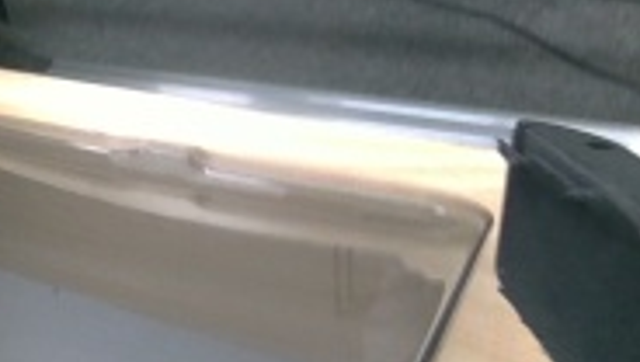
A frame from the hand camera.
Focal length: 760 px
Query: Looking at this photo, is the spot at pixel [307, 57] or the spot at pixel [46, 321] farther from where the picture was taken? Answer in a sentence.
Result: It would be the spot at pixel [307, 57].
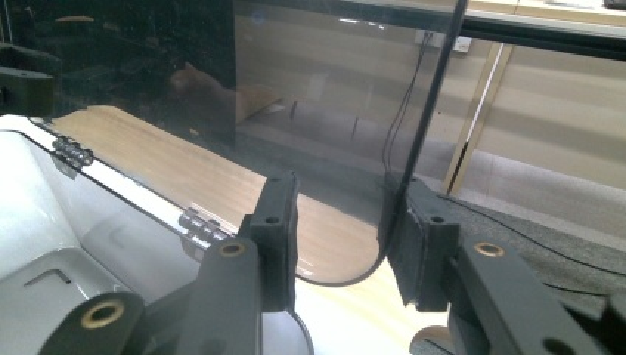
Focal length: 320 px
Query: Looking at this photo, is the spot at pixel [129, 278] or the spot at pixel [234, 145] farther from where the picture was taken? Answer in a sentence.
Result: It would be the spot at pixel [129, 278].
